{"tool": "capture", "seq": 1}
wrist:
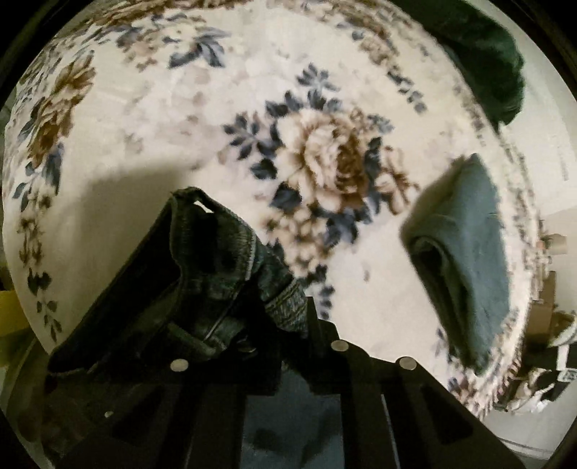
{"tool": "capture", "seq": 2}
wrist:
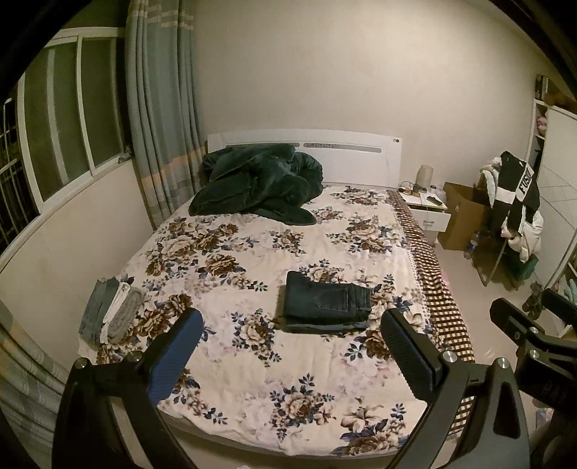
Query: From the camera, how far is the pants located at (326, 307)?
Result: 743 millimeters.
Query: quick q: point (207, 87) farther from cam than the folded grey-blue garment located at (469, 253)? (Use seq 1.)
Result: Nope.
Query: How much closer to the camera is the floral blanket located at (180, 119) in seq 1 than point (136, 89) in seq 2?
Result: 743 millimeters.
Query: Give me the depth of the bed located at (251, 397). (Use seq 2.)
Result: 573 millimeters.
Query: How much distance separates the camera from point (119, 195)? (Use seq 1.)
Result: 151 millimeters.
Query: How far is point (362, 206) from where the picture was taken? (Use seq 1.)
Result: 215 millimeters.
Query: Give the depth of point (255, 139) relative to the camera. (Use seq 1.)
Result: 189 millimeters.
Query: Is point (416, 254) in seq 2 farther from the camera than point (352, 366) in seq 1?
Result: Yep.
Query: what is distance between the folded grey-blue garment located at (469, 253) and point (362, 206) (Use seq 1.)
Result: 156 millimeters.
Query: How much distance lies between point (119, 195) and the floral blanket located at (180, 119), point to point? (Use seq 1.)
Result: 93 millimeters.
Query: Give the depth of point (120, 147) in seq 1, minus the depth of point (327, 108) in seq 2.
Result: -1473 millimeters.
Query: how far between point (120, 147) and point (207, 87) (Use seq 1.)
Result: 110 millimeters.
